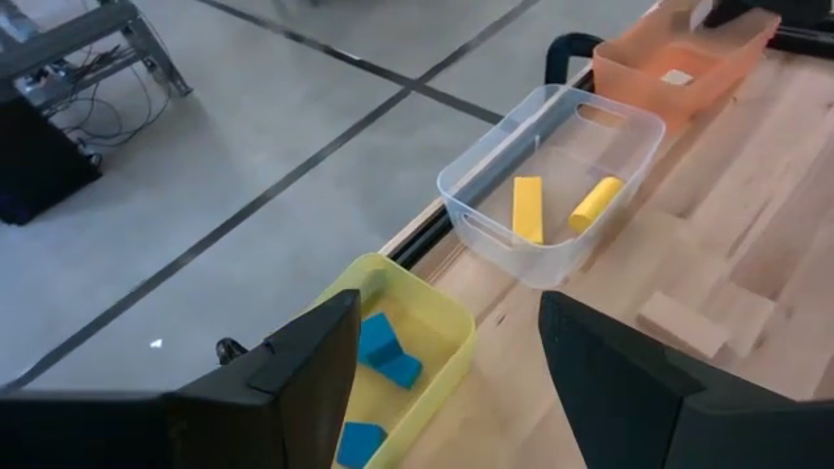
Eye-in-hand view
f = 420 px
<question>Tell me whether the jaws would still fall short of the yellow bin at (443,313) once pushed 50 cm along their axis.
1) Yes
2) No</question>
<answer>2</answer>
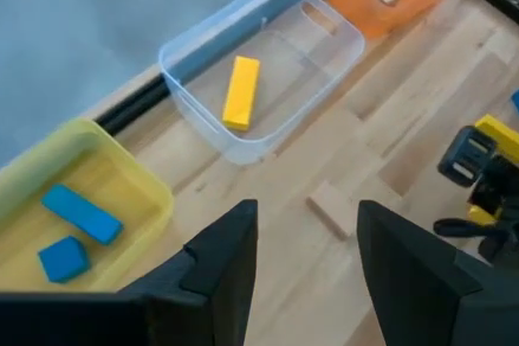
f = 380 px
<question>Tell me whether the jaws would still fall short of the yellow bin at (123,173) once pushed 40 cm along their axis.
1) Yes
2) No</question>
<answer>2</answer>
